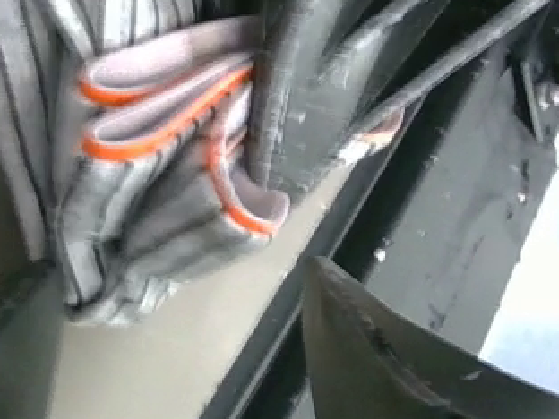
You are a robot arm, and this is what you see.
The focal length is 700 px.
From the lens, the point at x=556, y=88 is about thirty-seven centimetres away.
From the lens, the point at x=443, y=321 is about thirty-two centimetres away.
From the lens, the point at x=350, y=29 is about fourteen centimetres away.
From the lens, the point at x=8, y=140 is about thirteen centimetres away.
